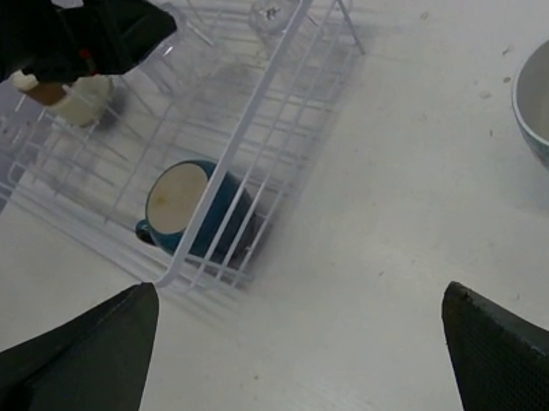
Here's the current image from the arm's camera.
**Question:** If the goal is to get the dark-blue mug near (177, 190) nearer the photo's vertical midline, should I tap its right or left side?
**Answer:** left

**Question:** Which way, left or right, is the wrong direction to pan the camera to centre the dark-blue mug?
**Answer:** right

